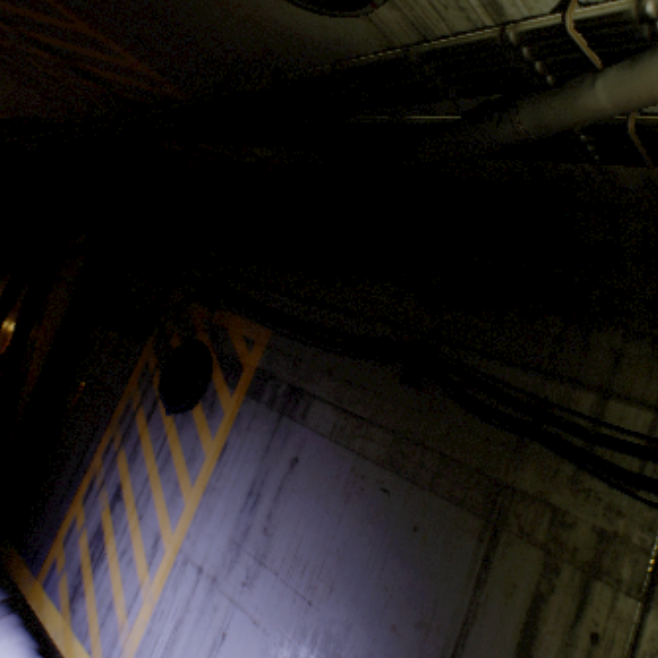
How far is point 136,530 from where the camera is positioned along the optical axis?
7.05 m

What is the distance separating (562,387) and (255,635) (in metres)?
3.28

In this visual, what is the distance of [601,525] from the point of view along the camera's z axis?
168 inches

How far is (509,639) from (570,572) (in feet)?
1.95

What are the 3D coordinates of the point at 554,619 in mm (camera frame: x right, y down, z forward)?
(1408, 1766, 4300)

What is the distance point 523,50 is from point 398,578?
3878mm

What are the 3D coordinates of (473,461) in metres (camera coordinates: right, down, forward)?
(1.07, 0.94, 4.91)

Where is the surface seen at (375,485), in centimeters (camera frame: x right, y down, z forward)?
(37, 122, 539)

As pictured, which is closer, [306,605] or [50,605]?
[306,605]

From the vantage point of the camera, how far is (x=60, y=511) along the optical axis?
805 centimetres

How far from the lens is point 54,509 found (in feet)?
26.7

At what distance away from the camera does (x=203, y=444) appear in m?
6.82

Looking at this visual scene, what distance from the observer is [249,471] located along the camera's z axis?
6.30 m

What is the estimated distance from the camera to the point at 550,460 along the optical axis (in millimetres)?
4569

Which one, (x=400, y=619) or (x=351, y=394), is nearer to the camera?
(x=400, y=619)

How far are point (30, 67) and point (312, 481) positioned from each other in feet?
16.9

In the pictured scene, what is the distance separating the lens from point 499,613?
4516 millimetres

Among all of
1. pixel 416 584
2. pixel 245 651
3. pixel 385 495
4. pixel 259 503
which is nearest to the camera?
pixel 416 584

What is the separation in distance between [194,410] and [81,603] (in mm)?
2322

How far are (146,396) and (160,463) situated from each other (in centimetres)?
92

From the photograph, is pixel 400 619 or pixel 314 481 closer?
pixel 400 619

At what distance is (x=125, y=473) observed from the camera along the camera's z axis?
749 cm

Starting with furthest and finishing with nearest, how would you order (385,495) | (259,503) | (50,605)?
(50,605) > (259,503) > (385,495)
